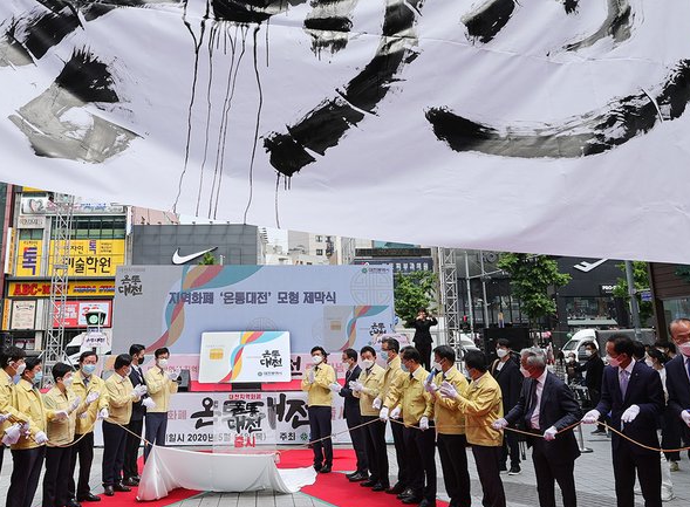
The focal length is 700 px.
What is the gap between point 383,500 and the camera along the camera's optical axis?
8897 mm

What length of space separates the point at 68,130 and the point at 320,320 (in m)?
12.5

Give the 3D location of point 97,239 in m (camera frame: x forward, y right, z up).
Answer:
(47.98, -17.33, 1.03)

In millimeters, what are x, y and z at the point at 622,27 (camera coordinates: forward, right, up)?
(3060, 1226, 1005)

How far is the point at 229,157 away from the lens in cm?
278

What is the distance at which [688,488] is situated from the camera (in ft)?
30.6

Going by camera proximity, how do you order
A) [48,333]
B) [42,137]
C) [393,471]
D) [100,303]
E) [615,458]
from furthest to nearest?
[100,303] → [48,333] → [393,471] → [615,458] → [42,137]

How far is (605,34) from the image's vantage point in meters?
3.05

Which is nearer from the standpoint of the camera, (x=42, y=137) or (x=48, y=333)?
(x=42, y=137)

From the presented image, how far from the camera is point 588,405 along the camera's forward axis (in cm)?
1512

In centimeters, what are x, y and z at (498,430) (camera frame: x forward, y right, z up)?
(743, 156, -179)

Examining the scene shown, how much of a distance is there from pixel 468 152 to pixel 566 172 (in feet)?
1.35

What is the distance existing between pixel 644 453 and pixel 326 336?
914 cm

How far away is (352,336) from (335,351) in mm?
468

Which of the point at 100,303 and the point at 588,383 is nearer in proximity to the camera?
the point at 588,383

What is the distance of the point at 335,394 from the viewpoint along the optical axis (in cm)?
1274

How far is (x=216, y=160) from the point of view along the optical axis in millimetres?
2775

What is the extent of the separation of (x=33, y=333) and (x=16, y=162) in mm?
35740

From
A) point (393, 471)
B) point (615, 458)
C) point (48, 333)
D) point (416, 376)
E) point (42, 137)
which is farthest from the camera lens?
point (48, 333)

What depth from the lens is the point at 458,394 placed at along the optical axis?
7495mm

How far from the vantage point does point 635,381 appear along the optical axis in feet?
21.3

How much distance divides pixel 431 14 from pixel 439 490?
7.84 metres

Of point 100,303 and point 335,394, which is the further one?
point 100,303
